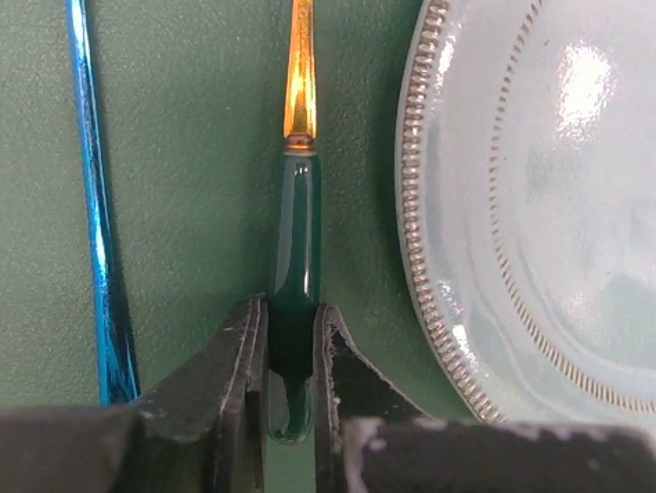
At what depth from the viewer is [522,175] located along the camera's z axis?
152 millimetres

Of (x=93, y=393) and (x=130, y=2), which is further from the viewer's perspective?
(x=93, y=393)

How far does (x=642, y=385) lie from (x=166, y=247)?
0.158 meters

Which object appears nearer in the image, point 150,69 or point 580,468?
point 580,468

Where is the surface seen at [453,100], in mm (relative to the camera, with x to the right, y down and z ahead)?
(31, -36, 134)

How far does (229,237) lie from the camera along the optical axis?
0.146 metres

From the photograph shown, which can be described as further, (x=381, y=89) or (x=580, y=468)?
(x=381, y=89)

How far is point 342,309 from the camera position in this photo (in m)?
0.159

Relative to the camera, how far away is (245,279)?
0.150 m

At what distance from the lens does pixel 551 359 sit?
0.165 meters

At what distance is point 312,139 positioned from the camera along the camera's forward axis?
13.4 cm

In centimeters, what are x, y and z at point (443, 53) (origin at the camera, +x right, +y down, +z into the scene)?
(2.7, -4.5, 12.8)

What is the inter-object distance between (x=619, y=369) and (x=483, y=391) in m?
0.054

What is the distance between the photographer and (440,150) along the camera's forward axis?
0.445 ft

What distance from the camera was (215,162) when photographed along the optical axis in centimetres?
14.1

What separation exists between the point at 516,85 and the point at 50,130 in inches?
4.68

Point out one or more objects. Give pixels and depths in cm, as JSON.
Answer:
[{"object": "thin blue utensil", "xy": [92, 165], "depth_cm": 13.1}, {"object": "green placemat", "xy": [186, 82], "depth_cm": 13.4}, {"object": "green-handled utensil", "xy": [295, 234], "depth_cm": 13.2}, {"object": "pale blue plate", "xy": [588, 165], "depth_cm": 15.7}]

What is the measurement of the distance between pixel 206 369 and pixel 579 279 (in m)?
0.121
